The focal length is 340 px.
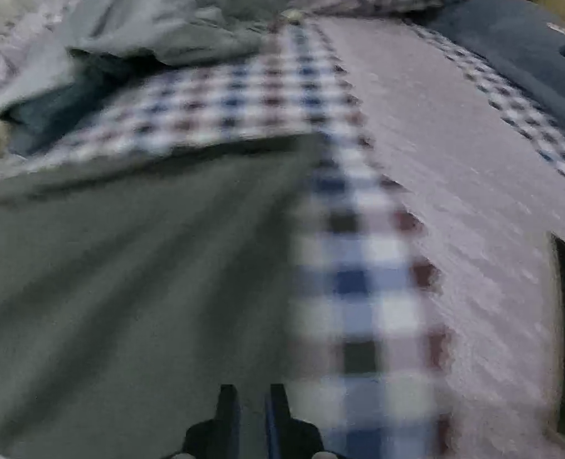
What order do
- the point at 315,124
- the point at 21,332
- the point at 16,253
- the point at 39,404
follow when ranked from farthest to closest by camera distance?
the point at 315,124 > the point at 16,253 > the point at 21,332 > the point at 39,404

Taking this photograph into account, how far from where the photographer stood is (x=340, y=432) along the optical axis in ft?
0.488

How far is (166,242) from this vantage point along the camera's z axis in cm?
21.9

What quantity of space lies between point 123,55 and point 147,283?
423 millimetres

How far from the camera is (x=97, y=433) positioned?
0.460 feet

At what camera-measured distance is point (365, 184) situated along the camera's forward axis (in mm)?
275

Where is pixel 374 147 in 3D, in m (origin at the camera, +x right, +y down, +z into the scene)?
(0.095, -0.087, 0.340)

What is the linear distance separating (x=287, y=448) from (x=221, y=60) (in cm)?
56.9

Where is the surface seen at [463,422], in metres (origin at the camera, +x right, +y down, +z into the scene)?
(0.103, 0.098, 0.147)

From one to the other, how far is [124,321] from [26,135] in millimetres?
431

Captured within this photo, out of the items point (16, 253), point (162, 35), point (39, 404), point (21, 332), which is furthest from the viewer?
point (162, 35)

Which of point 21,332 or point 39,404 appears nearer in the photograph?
point 39,404

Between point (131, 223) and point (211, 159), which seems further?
point (211, 159)

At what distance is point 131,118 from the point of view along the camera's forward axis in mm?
411

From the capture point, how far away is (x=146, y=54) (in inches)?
18.20

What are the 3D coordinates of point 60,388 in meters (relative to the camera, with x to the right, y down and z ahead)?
(-0.130, 0.087, 0.154)

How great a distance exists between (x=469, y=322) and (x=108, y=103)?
21.16 inches

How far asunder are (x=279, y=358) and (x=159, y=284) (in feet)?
0.281

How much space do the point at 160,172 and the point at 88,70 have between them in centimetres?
32.0

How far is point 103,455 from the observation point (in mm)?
133

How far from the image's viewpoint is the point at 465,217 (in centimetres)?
24.1

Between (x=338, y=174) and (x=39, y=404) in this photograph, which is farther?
(x=338, y=174)

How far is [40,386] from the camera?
0.151 m
